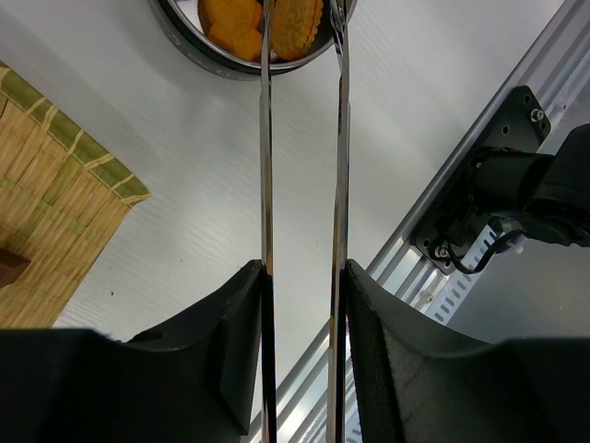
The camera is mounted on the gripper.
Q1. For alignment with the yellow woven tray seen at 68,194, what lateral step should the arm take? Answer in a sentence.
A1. The lateral move that lines the hand up with the yellow woven tray seen at 68,194 is 5 inches to the left.

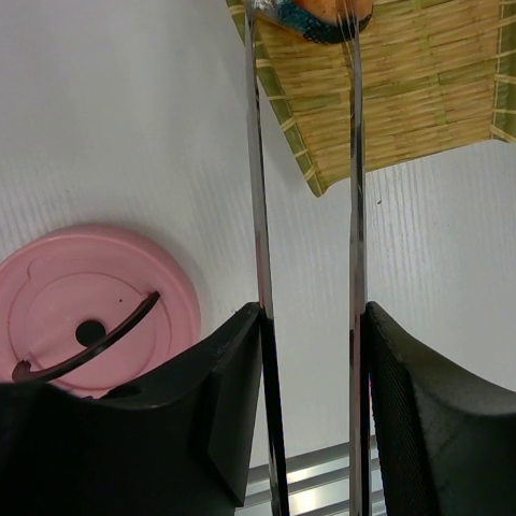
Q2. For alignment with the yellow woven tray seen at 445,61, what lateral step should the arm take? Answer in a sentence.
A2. The lateral move that lines the hand up with the yellow woven tray seen at 445,61 is 3 inches to the right.

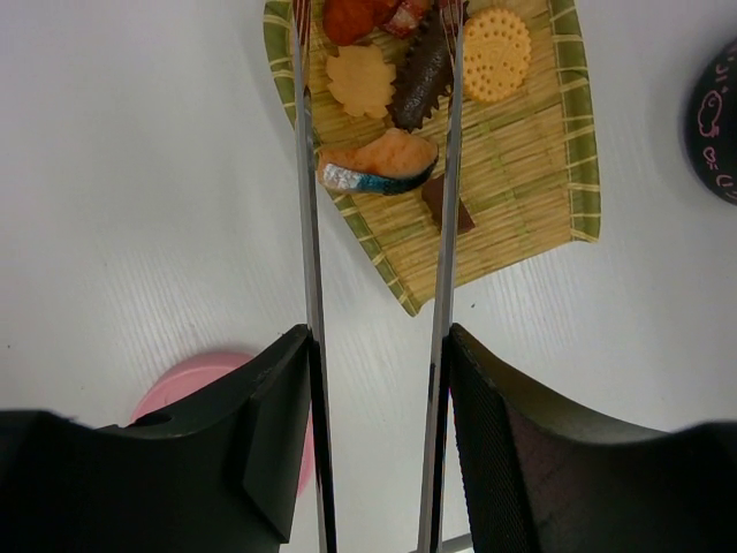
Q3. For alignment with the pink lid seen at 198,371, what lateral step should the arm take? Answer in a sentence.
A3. The lateral move that lines the hand up with the pink lid seen at 198,371 is 4 inches to the left.

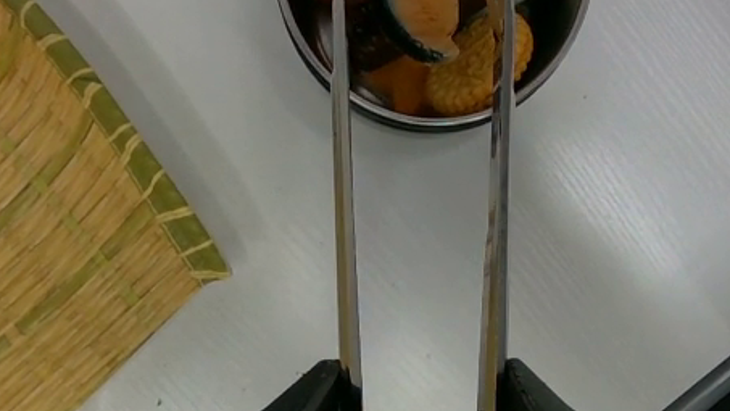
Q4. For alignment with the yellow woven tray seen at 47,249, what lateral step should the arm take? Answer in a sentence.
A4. The lateral move that lines the hand up with the yellow woven tray seen at 47,249 is 7 inches to the left.

